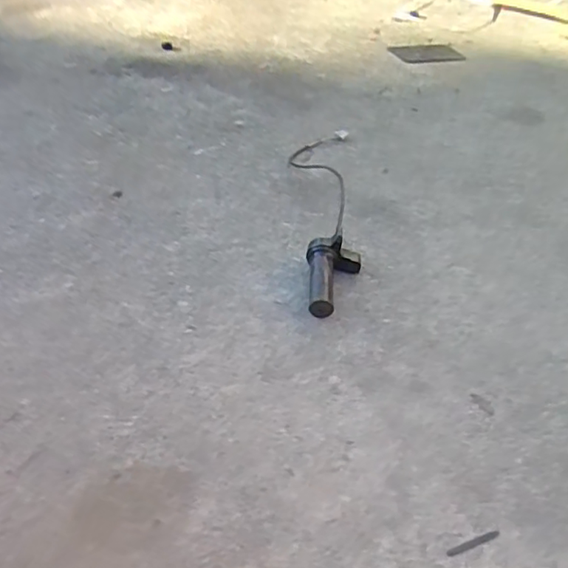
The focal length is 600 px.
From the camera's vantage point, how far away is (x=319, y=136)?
44.61 inches

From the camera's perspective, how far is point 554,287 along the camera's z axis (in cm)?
89.5

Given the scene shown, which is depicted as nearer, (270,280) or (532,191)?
(270,280)

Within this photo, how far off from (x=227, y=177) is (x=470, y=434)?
586 millimetres

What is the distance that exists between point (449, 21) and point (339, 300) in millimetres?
1230

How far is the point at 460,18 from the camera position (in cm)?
166.0

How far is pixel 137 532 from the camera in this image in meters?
0.581

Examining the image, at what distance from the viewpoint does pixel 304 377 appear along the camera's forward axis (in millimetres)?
732

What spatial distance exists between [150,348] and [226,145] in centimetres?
49.2

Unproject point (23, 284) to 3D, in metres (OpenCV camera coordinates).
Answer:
(-0.355, 0.001, 0.816)

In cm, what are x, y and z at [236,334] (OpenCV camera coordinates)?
(-6.1, 6.6, 77.6)

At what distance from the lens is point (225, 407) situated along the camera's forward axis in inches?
27.37

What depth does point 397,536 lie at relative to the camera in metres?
0.593

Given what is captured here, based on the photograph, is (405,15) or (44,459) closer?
(44,459)

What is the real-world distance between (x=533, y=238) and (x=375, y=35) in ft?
2.687

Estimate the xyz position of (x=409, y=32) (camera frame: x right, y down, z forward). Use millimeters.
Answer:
(335, -671, 1592)

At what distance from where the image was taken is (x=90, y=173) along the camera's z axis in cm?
102.2

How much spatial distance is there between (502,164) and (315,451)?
2.434ft

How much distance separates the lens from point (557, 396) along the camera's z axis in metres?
0.741

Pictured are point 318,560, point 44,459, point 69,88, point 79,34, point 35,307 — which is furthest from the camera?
point 79,34

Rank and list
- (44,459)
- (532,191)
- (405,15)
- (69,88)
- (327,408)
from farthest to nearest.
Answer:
(405,15) → (69,88) → (532,191) → (327,408) → (44,459)

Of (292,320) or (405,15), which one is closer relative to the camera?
(292,320)

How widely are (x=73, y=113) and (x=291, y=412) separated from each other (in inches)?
30.60
